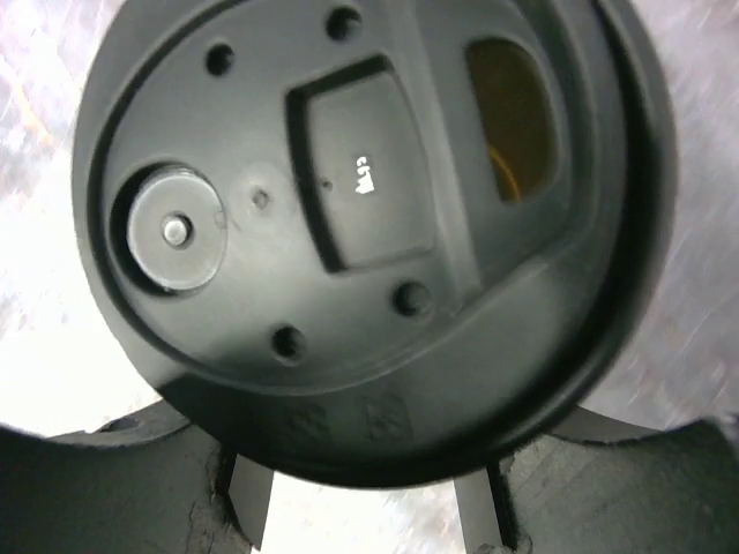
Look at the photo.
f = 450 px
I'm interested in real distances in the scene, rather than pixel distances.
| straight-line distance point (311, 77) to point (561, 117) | 0.031 m |
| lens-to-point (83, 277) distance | 0.215 m |
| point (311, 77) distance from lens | 0.056 m |
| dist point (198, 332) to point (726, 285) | 0.144 m |
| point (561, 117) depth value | 0.052 m |
